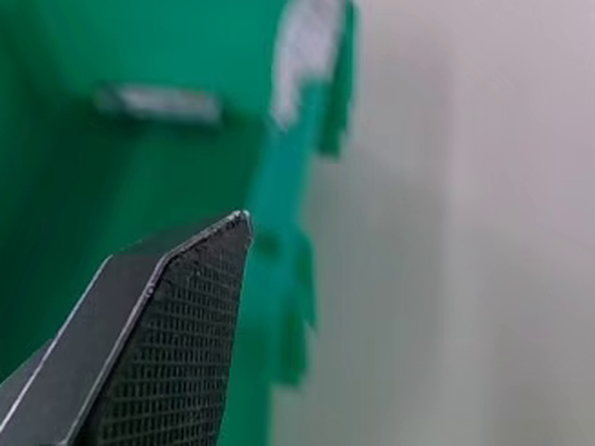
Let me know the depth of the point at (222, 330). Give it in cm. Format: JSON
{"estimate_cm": 9.2}
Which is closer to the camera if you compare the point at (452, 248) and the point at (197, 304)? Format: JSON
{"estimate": "point at (197, 304)"}
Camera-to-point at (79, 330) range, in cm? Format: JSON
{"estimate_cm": 6.9}
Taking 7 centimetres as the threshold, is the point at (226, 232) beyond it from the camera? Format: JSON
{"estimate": true}
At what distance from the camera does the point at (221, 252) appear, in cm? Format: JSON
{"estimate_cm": 9.2}
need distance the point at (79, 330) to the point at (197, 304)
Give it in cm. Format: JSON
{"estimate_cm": 1.7}
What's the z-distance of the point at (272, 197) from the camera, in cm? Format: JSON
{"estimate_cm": 17.1}
